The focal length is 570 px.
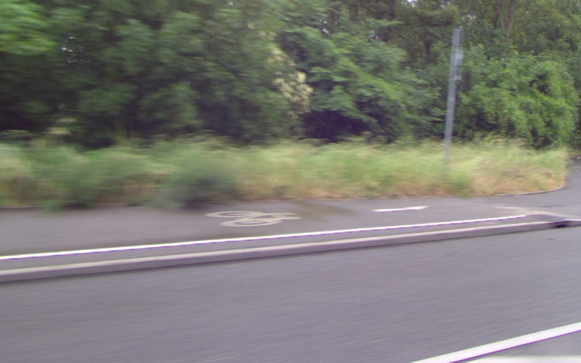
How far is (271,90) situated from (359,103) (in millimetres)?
4488

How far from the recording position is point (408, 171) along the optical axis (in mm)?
11899

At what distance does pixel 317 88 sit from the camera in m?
17.3

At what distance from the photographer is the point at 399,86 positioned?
59.9 feet

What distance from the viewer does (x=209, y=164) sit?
8.94 meters

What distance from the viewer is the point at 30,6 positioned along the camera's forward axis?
39.4 ft

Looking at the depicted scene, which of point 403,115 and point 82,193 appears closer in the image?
point 82,193

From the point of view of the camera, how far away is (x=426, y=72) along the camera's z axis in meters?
22.8

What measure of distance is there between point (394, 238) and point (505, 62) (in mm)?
19274

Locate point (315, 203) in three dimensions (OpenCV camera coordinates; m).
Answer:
(0.48, 0.40, 10.77)

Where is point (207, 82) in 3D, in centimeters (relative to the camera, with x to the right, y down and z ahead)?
(-181, -209, 1243)

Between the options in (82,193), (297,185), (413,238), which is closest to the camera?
(413,238)

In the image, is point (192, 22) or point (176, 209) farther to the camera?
point (192, 22)

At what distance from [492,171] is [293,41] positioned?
8239 mm

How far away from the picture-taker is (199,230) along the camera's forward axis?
9.02 m

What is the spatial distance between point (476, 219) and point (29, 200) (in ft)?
21.9

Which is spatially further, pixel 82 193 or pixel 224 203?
pixel 224 203

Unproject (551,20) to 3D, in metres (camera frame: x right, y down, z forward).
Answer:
(17.68, -10.48, 36.56)

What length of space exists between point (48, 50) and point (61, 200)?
13.9 ft

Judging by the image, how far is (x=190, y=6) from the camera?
12467mm

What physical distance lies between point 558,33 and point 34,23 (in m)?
31.6

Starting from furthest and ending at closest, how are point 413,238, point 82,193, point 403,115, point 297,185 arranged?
point 403,115 > point 297,185 > point 82,193 > point 413,238

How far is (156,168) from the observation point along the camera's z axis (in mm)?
9209
